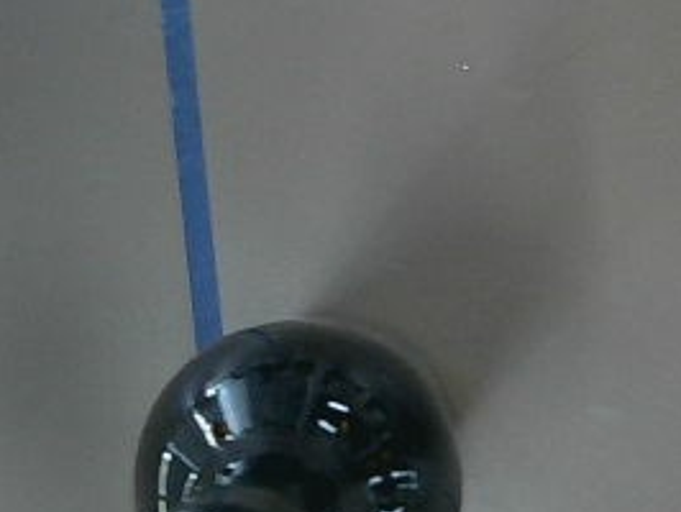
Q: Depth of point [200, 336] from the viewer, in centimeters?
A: 40.6 cm.
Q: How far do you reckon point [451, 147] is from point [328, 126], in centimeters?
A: 4.2 cm.
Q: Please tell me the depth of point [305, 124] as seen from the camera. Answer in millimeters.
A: 405 mm.
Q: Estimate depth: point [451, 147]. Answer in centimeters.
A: 40.0 cm.
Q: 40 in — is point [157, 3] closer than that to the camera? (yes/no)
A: Yes.
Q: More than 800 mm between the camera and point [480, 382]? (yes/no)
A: No.
